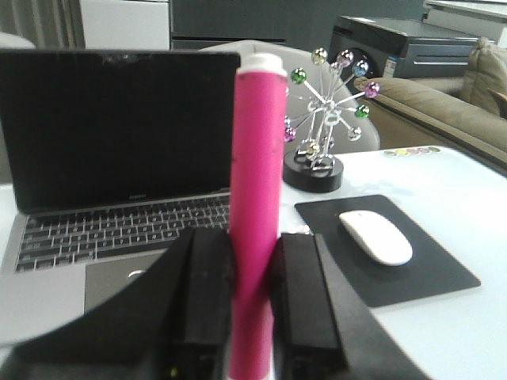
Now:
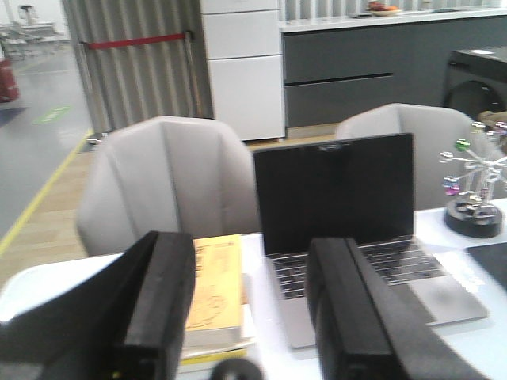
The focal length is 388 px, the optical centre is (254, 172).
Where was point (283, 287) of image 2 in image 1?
[21, 257]
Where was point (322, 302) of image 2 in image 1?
on the gripper
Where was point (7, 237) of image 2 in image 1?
out of view
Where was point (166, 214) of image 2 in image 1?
out of view
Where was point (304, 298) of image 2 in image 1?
[49, 272]
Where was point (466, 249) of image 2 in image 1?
[296, 205]
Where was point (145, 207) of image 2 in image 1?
out of view
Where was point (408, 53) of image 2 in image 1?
[302, 21]
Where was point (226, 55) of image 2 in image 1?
out of view
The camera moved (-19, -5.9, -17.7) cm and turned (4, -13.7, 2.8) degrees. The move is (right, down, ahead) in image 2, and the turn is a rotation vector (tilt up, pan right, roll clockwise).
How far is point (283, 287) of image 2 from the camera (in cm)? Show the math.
In image 1: (21, 257)
Lens distortion: small
Corrected for the turn = (21, 257) rotated by (-4, 13.7, -2.8) degrees = (135, 284)
Disparity in x = 135 - 283 = -148 px
Pixels from centre = 135 - 254 = -119 px
Depth = (focal length * move right - pixels from centre * move ahead) / disparity = (388 * (-19) - (-119) * (-17.7)) / (-148) = (-7372 - 2106.3) / (-148) = -9478.3 / (-148) = 64.0 cm
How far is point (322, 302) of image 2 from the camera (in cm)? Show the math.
In image 1: it moves with the camera, so can't triangulate
Estimated depth: about 9.2 cm
